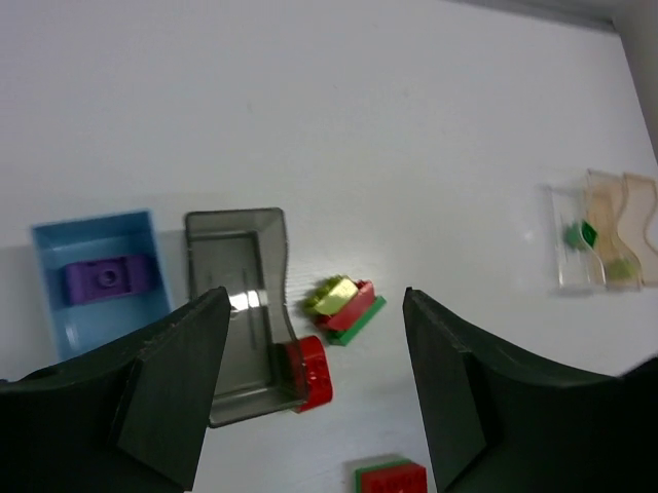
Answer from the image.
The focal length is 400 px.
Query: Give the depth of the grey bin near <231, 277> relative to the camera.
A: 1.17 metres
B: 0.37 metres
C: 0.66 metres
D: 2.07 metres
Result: B: 0.37 metres
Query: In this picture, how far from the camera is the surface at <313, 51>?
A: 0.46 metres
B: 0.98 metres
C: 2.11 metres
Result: A: 0.46 metres
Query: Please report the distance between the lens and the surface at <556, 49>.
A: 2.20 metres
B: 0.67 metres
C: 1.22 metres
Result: B: 0.67 metres
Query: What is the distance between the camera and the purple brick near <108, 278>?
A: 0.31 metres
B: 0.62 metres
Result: A: 0.31 metres
